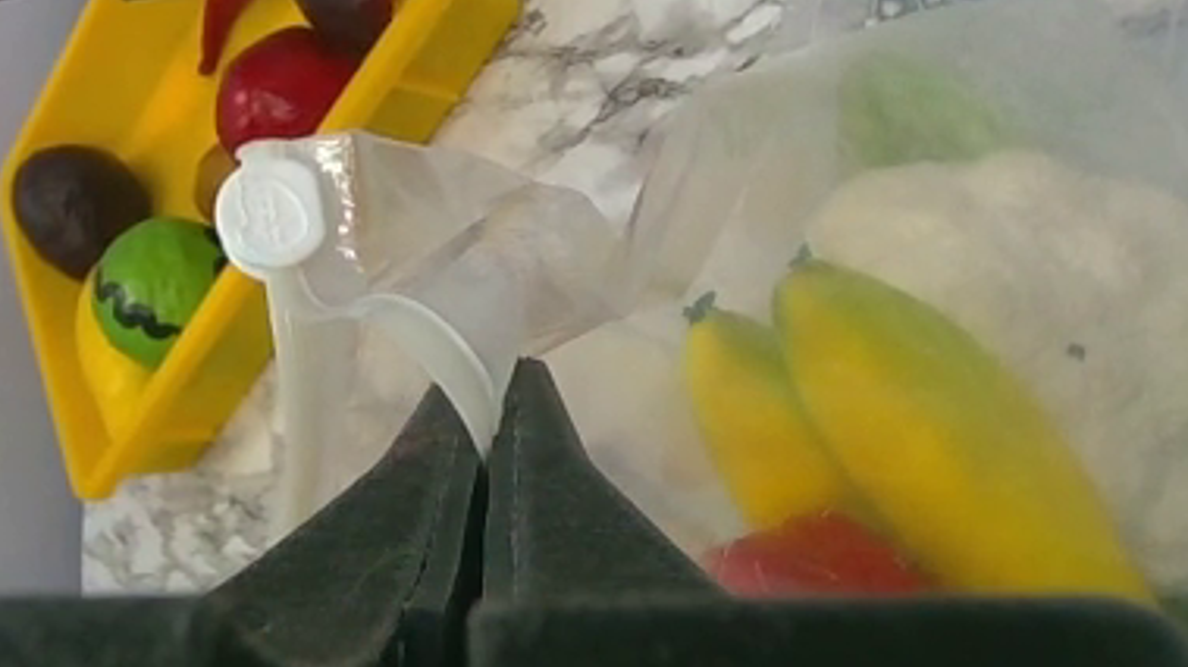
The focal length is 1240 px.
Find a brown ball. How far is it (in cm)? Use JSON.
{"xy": [79, 192], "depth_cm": 71.0}
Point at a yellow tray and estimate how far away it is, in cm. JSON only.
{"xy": [126, 95], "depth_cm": 75.6}
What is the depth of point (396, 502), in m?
0.100
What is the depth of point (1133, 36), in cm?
35.1
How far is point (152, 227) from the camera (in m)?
0.621
